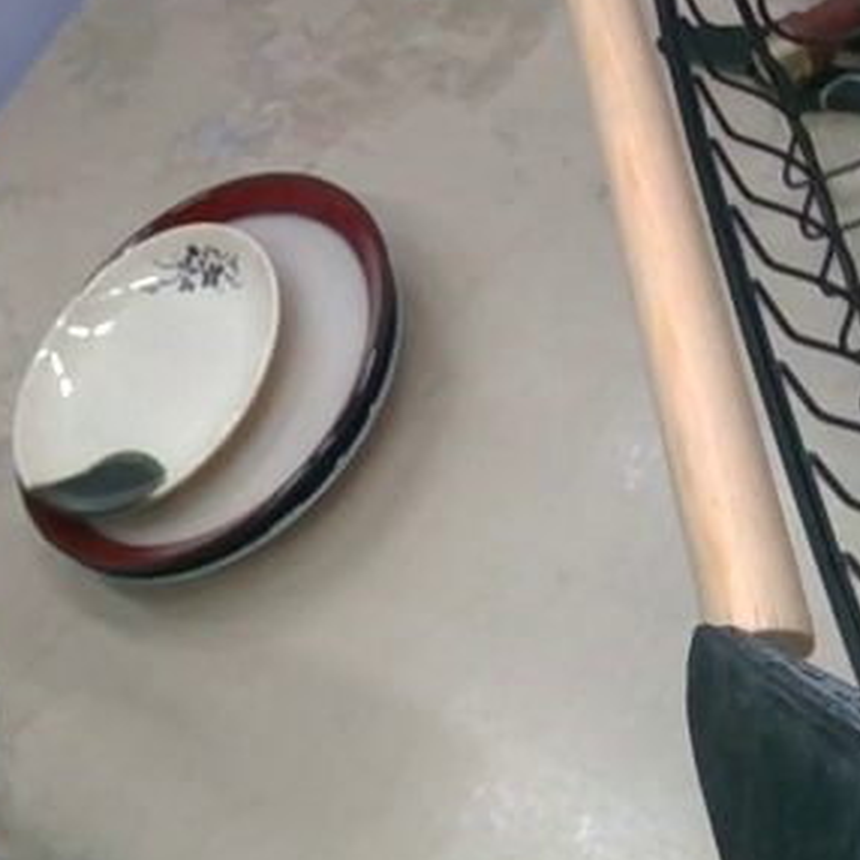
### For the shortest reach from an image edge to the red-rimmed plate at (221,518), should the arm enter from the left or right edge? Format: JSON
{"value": "left"}

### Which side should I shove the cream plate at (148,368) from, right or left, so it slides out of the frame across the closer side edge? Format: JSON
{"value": "right"}

